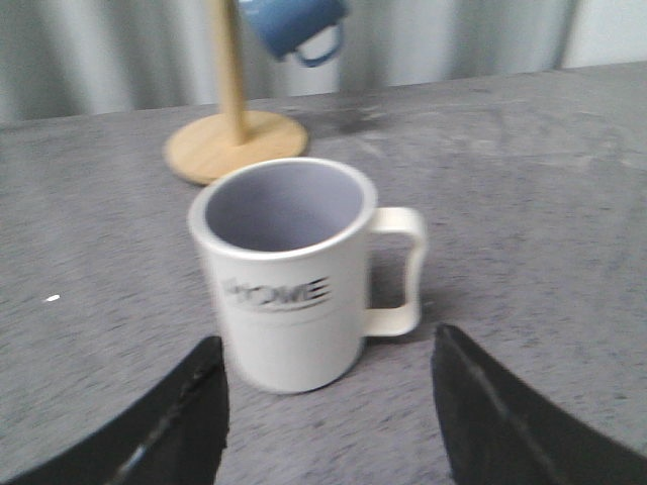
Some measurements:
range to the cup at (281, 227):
26.7 centimetres
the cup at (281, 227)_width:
10.2 centimetres
